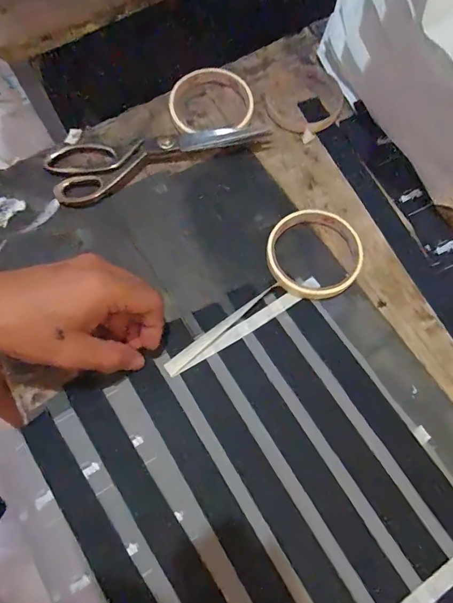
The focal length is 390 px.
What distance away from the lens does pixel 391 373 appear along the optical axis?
1.072 ft

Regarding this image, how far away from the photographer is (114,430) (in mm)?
307

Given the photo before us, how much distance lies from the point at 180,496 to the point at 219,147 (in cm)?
32.8

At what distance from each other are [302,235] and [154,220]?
0.15 metres

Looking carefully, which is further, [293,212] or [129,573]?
[293,212]

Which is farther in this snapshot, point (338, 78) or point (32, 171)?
point (338, 78)

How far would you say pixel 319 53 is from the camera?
0.45 m

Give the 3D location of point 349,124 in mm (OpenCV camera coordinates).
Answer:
(130, -188, 413)

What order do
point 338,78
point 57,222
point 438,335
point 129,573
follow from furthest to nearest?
point 338,78 > point 57,222 > point 438,335 > point 129,573

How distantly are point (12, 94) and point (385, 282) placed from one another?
100.8 centimetres

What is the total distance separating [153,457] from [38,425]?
0.09 meters

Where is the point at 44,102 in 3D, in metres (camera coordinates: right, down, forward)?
(-0.457, -0.500, 0.975)

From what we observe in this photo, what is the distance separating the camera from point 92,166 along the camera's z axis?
1.291 feet

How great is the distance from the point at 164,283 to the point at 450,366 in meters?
0.26

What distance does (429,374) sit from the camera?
328 millimetres

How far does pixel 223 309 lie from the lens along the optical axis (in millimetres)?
347

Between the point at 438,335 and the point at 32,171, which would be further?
the point at 32,171

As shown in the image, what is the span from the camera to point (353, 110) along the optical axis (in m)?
0.42

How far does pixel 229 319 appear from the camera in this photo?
34.0 cm

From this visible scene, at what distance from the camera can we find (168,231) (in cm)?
38.6

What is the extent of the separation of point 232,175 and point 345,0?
24.1cm

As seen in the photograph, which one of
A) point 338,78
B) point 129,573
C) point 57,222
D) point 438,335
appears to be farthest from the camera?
point 338,78

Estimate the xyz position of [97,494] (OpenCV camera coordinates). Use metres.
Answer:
(-0.094, 0.141, 0.283)
